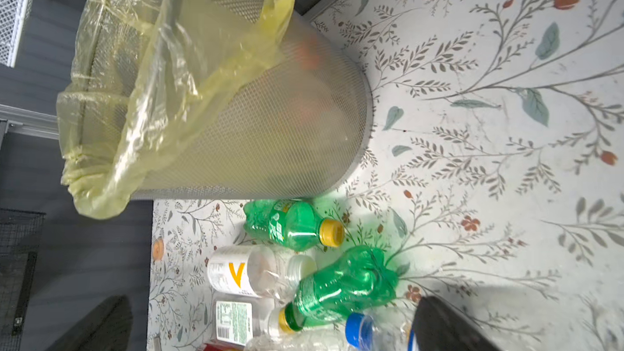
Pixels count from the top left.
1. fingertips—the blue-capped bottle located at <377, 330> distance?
272 mm
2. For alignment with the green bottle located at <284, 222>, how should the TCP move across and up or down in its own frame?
17 mm to the right; 166 mm down
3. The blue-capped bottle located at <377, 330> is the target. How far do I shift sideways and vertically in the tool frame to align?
111 mm to the right; 212 mm down
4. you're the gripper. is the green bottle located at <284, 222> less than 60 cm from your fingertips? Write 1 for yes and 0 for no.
1
